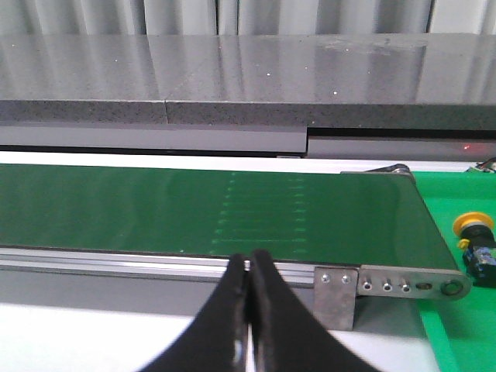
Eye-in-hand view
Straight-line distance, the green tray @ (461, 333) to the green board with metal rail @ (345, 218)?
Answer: ~130 mm
